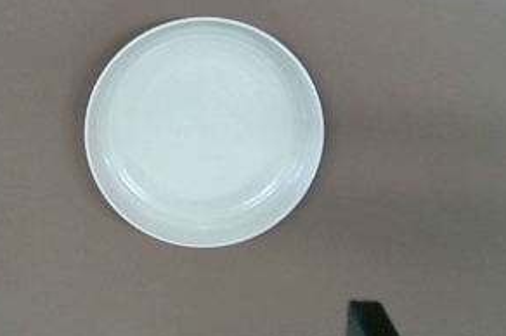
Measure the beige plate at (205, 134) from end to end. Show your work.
Real span ~ 20.1 cm
Endpoints: (84, 132), (324, 132)
Span in pixels = 324 - 84 = 240 px
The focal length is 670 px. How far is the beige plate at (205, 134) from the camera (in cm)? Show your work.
Depth = focal length * real span / span in pixels = 670 * 20.1 / 240 = 56.1 cm
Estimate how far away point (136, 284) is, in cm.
60.6
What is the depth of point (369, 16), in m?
0.56
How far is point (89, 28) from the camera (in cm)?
56.3
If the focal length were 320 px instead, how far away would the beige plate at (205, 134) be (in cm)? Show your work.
Depth = focal length * real span / span in pixels = 320 * 20.1 / 240 = 26.8 cm
